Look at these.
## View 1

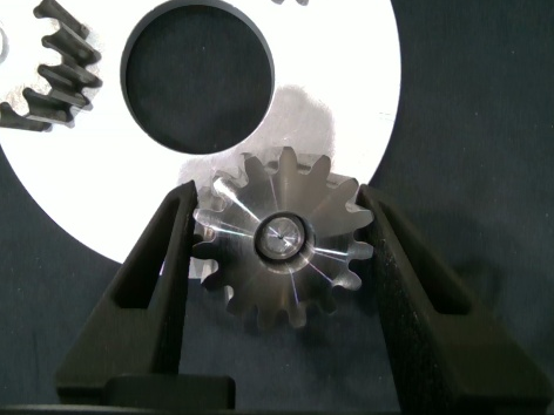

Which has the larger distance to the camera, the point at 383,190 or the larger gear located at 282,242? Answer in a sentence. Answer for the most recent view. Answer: The point at 383,190, it's more distant.
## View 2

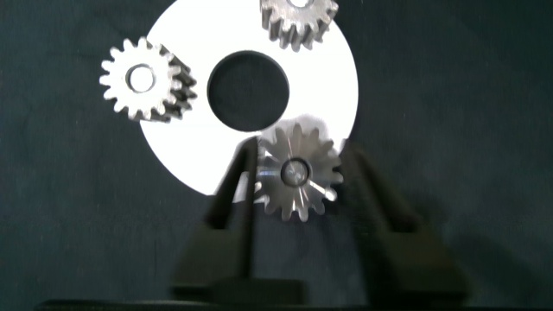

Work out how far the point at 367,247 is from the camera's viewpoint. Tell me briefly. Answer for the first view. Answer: About 10.6 centimeters.
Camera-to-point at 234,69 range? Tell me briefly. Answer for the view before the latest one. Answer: 13.0 centimeters from the camera.
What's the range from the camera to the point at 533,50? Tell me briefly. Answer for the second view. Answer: Depth: 18.8 centimeters.
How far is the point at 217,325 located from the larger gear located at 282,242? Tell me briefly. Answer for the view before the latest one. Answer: Straight line: 5.4 centimeters.
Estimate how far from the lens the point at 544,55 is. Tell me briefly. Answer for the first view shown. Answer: 14.8 centimeters.
